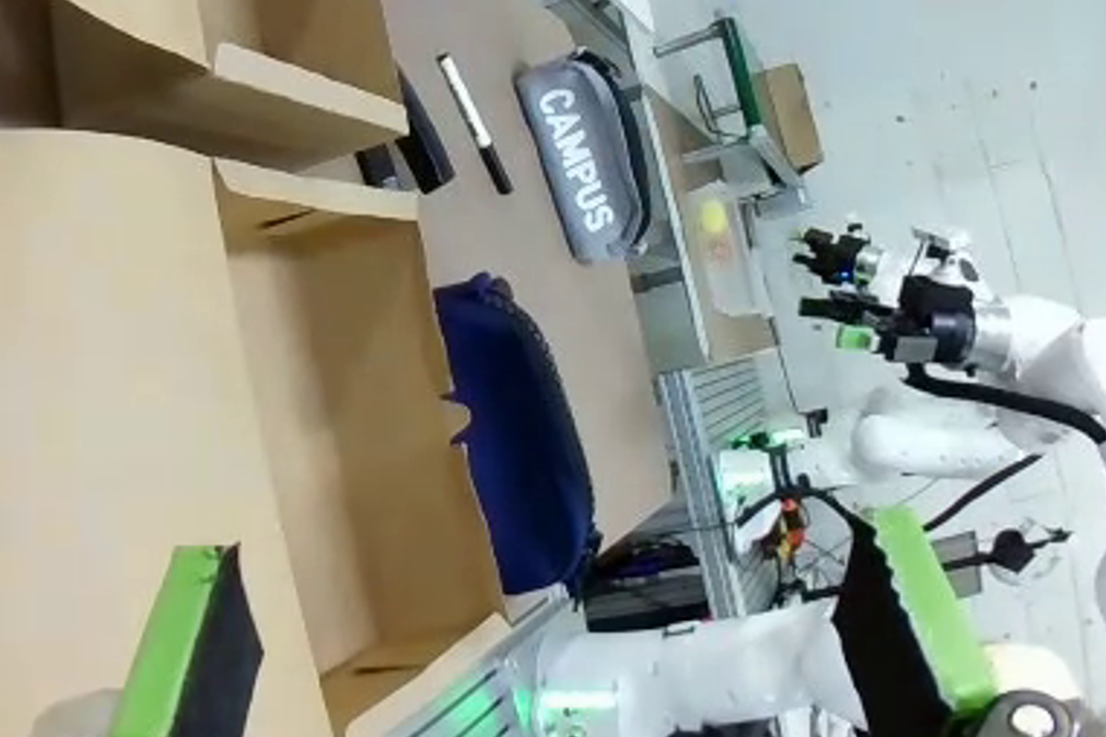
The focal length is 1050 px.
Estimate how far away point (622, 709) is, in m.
0.991
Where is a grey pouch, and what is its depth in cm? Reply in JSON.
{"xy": [576, 108], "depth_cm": 105.9}
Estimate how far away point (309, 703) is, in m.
0.364
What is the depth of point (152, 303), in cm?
34.7
